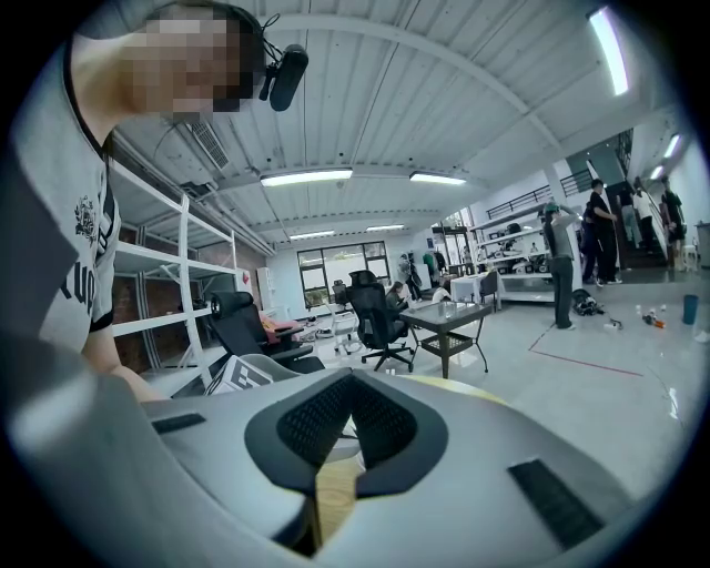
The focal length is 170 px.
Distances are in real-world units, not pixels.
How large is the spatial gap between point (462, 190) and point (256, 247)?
16.208 feet

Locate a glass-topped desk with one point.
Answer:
(446, 315)

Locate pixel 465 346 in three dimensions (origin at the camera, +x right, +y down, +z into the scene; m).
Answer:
(0.917, 0.529, 1.191)

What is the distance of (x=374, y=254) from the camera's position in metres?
4.655

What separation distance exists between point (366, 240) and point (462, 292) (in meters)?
2.876

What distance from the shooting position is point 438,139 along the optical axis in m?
1.701

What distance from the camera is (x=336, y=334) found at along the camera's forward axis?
2.079 m

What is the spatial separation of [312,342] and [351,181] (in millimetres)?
2836

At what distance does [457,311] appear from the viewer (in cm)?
124.8

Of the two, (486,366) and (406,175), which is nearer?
(486,366)

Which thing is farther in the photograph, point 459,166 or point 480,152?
point 459,166

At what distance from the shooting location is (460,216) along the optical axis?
4561 mm

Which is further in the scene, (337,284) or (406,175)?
(337,284)

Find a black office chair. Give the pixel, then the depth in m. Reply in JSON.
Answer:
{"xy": [372, 315], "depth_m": 1.591}

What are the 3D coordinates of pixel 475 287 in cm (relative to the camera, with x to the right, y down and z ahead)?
(196.6, 8.1, 238.4)

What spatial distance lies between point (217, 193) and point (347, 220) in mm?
2754

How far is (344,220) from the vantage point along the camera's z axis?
3.858 metres

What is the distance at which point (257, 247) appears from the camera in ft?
11.763

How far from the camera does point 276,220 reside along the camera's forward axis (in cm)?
347.6
